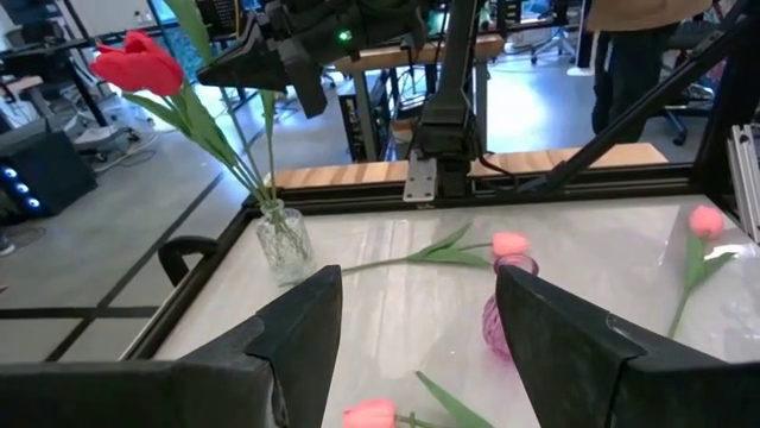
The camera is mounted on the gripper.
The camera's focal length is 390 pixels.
**In the camera's image, would moving the green stem seen at (686, 291) straight to the right head it toward the red tulip seen at (138, 67)?**
no

**If columns are counted from the image's right edge, is the red tulip seen at (138, 67)'s column number minus the green stem seen at (686, 291)'s positive or negative?**
positive

